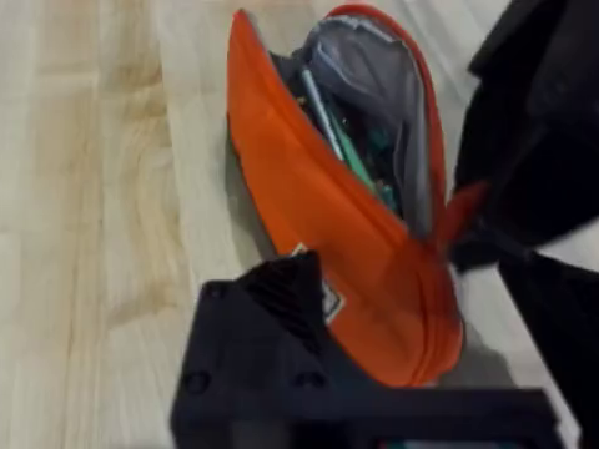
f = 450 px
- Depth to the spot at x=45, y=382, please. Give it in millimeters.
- 232 mm
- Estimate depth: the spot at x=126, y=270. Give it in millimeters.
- 267 mm
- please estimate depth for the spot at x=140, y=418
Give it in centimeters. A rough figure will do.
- 23 cm
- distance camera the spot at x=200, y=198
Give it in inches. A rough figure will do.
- 12 in
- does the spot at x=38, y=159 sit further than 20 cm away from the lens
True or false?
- true
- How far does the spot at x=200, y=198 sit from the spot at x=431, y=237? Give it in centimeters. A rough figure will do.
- 17 cm
